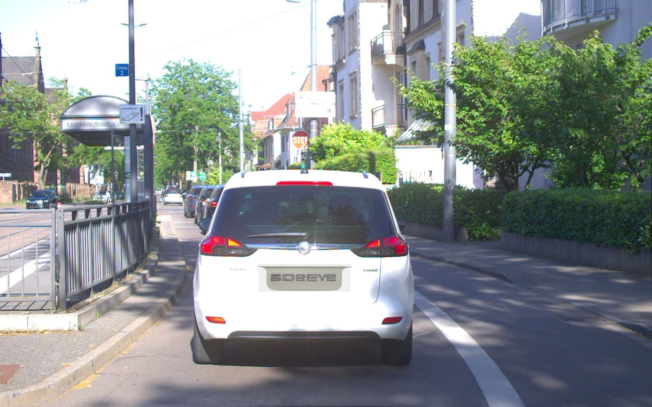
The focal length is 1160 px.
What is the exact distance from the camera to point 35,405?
7.81 meters

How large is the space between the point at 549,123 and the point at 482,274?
14.9 feet

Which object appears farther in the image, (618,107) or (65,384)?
(618,107)

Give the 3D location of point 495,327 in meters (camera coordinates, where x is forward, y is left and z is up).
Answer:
(12.63, -1.87, -1.38)

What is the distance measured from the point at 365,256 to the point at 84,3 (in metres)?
19.8

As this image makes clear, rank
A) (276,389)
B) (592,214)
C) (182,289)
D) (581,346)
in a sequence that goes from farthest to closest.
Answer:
(592,214) → (182,289) → (581,346) → (276,389)

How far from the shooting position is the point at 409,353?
932 centimetres

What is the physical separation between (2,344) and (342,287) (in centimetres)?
329

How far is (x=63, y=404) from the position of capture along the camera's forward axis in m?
8.08

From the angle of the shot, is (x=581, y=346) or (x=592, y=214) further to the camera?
(x=592, y=214)

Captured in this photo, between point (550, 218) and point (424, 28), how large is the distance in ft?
116

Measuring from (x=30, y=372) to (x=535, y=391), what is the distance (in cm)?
383

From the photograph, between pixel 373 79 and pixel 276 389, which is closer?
pixel 276 389

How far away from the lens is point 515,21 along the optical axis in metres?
43.4

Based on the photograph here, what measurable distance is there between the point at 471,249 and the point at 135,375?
16.7 metres

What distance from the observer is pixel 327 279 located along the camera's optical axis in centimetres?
898

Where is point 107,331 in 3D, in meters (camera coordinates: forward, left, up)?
(11.09, 2.07, -1.25)

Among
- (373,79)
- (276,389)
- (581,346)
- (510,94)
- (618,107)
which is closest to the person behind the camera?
(276,389)

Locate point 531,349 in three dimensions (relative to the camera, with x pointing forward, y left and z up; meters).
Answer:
(11.06, -1.98, -1.41)

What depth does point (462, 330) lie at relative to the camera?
12.3 metres

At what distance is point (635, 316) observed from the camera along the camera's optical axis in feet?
43.9

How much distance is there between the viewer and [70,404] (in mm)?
8145

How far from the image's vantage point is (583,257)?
2049cm
